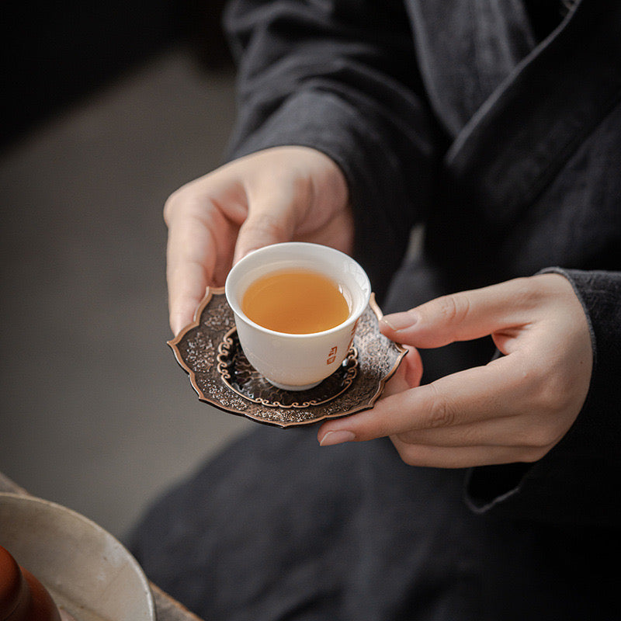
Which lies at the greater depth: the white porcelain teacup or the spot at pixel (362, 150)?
The spot at pixel (362, 150).
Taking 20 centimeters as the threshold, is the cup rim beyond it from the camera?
Yes.
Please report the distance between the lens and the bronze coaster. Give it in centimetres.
39.1 centimeters.
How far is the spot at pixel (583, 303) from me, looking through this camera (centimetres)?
39.7 centimeters.
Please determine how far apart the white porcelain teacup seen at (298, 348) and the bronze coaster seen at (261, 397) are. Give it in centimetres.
3.9 centimeters.
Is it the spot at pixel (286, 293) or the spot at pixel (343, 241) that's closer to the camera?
The spot at pixel (286, 293).
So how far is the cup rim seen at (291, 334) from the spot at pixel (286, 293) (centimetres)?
4.2 centimeters.
